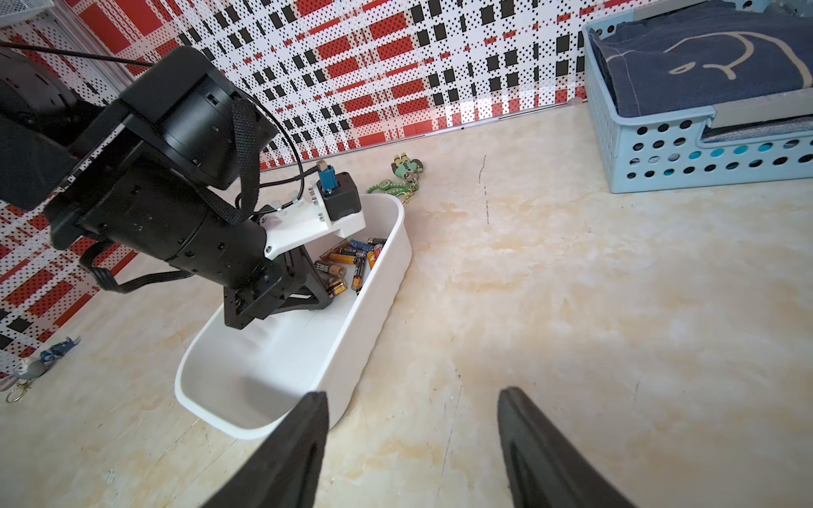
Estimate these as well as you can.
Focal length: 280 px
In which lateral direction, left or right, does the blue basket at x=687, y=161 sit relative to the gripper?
right

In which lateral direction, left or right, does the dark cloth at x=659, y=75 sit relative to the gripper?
right

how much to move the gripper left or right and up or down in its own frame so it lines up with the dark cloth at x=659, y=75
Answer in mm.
right by 238; up by 107

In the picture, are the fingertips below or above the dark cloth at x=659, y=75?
Below.

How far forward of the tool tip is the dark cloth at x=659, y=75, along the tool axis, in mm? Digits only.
254

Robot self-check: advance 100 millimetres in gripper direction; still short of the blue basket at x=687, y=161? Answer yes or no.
Yes.

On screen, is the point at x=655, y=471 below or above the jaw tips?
Below.

